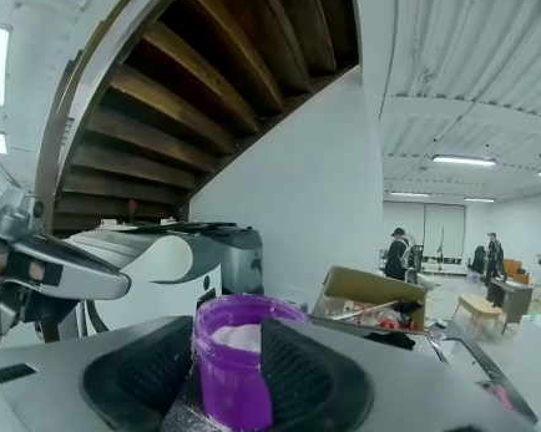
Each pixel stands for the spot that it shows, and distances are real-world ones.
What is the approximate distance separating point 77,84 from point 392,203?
646.6 centimetres

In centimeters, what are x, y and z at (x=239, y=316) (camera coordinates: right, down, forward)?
(-5.0, 18.8, 31.9)

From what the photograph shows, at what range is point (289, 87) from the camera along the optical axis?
56.67 inches

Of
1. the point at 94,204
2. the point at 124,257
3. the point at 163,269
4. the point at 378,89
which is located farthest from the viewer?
the point at 378,89

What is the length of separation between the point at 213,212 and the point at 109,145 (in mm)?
1116

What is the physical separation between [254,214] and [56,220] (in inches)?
68.63

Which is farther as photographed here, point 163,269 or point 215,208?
point 215,208

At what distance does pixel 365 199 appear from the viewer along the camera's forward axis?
1482mm

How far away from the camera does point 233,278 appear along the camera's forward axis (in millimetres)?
1122

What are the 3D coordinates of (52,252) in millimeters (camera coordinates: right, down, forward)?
(-166, 27, 84)

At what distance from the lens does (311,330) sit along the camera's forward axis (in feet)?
0.27

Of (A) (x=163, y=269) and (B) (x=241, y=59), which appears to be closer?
(A) (x=163, y=269)

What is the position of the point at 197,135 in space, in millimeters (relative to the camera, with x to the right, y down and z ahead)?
(-518, -615, 1273)

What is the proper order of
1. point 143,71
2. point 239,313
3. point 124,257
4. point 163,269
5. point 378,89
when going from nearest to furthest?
point 163,269
point 239,313
point 124,257
point 143,71
point 378,89

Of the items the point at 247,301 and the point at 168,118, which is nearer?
the point at 247,301

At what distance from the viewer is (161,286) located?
0.43m

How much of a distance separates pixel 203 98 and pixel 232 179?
80.1cm

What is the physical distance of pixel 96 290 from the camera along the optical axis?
0.10 m

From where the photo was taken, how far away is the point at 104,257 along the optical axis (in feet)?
1.31

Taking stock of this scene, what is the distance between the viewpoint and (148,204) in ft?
5.34

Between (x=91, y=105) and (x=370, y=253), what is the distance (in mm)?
2081

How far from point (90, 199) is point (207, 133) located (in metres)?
1.14

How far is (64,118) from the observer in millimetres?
757
